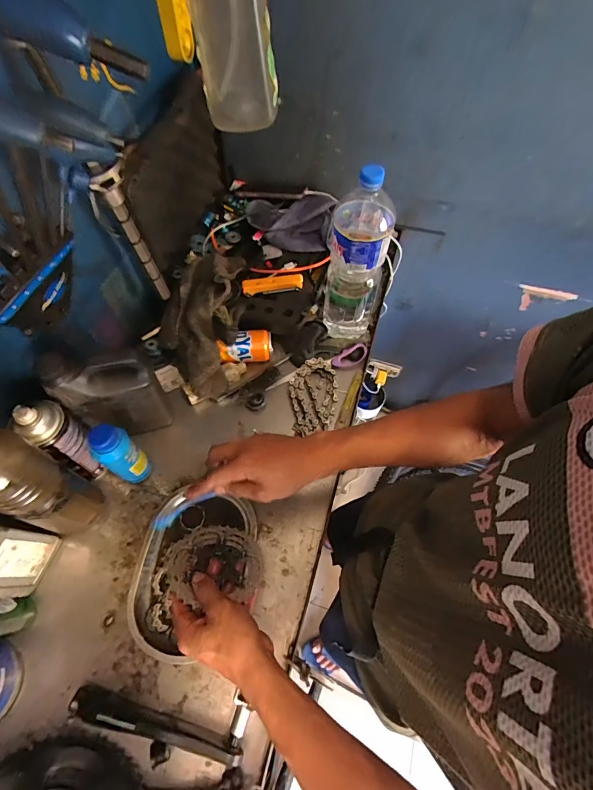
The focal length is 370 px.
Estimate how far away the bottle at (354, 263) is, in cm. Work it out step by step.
Opposite edges: (376, 164), (332, 338)
Physical size ~ 29.4 cm
Size in pixels = sqrt((376 - 332)**2 + (338 - 164)**2) = 179 px
Depth = focal length * physical size / size in pixels = 370 * 29.4 / 179 = 60.8 cm
